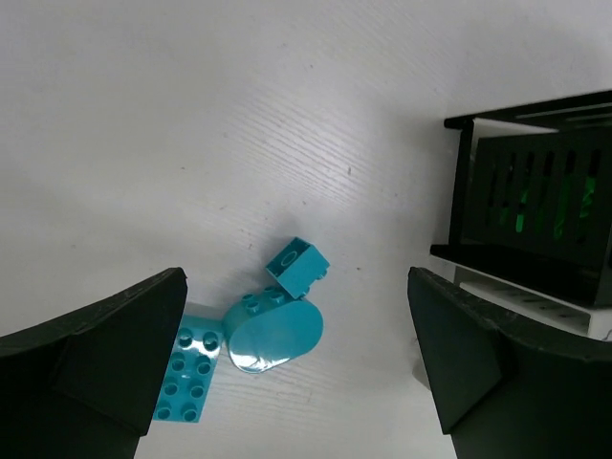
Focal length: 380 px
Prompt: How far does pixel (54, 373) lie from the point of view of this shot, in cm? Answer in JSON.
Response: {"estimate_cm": 7.5}

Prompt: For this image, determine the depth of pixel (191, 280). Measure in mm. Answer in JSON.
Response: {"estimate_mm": 241}

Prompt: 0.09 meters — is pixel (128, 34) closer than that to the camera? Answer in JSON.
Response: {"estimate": false}

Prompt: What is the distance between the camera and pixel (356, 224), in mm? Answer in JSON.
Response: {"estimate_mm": 276}

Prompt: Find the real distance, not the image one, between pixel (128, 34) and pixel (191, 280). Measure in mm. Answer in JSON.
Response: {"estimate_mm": 148}

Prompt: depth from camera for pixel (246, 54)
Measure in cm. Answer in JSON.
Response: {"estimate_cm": 23.0}

